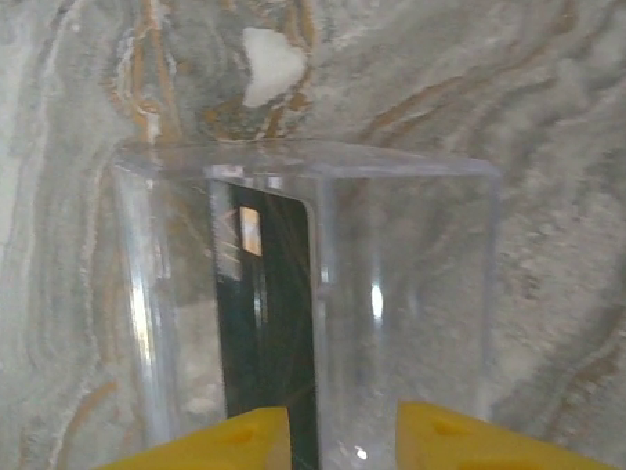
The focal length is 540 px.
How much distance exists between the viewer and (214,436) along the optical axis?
3.11 inches

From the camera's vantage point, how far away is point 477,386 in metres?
0.183

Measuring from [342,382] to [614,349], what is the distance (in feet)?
0.324

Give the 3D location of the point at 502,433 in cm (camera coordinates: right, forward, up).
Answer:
(2.7, 7.6, -2.8)

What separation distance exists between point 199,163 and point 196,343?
0.055m

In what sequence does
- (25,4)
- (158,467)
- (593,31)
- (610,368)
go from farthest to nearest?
(610,368)
(593,31)
(25,4)
(158,467)

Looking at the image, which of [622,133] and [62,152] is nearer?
[62,152]

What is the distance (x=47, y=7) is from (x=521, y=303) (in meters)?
0.166

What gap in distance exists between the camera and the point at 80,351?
162 millimetres

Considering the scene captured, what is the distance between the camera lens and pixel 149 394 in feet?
0.552

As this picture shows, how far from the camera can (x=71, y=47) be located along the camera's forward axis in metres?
0.143

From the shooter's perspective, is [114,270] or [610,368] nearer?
[114,270]

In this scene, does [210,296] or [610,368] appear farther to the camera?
[610,368]

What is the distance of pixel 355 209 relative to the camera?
163 millimetres

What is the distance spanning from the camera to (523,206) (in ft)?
0.559

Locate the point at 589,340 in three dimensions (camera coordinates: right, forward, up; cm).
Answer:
(9.7, 18.5, -3.7)

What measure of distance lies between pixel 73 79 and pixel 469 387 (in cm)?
15.5

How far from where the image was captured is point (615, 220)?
176 mm

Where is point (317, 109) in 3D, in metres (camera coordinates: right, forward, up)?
(0.001, 0.155, 0.036)

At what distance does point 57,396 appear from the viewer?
16.5cm

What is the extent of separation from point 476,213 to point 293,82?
0.070 meters

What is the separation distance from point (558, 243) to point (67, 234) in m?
0.152

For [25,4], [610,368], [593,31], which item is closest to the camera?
[25,4]
